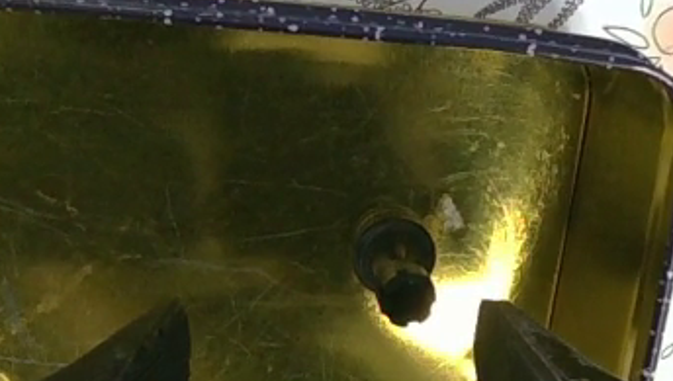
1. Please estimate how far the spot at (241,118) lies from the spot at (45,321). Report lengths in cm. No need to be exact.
6 cm
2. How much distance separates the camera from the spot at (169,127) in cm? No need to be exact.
17 cm
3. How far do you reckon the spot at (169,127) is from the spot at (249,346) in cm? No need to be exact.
5 cm
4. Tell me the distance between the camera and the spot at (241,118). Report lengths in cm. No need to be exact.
17 cm
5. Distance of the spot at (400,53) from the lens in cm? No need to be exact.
17 cm
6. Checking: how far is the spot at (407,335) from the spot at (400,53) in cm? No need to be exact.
6 cm
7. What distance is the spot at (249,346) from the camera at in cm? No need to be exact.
19 cm
